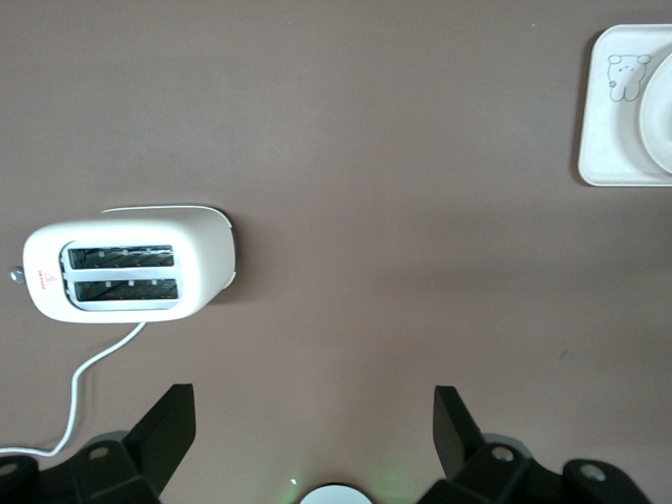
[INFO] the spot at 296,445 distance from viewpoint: 71.6 cm.
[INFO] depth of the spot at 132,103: 60.1 cm.
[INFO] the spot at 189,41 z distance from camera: 58.3 cm.
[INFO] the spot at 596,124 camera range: 59.5 cm.
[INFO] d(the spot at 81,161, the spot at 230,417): 48.2 cm.
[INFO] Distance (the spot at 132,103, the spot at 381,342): 53.4 cm.
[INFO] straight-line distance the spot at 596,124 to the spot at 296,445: 70.9 cm.
